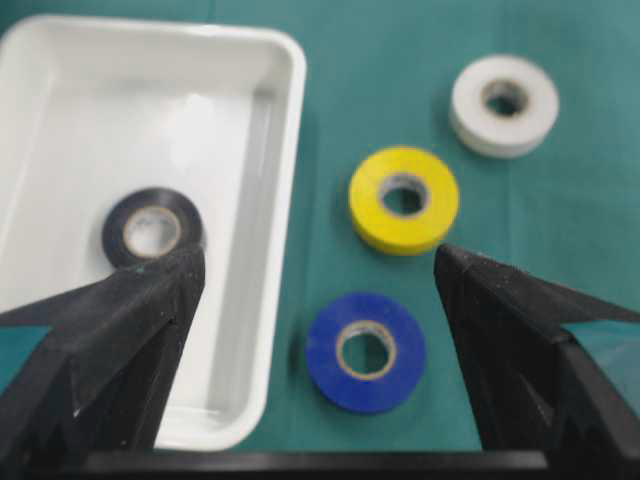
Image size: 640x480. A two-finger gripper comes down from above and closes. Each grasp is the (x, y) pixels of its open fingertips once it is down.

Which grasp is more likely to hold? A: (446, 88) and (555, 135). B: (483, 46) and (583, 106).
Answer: A

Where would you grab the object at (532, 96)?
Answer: [[444, 89], [557, 133]]

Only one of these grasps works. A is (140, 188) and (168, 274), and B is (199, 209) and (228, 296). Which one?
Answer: A

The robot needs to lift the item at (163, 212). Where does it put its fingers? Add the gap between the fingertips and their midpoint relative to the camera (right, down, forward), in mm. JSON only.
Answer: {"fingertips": [[142, 180], [142, 293]], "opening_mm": 86, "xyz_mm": [-117, 0, 441]}

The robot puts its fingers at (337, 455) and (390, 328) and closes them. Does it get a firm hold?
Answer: No

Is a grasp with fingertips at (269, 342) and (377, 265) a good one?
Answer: No

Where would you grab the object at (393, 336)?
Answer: [[303, 324], [429, 381]]

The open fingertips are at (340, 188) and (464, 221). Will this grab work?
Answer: Yes

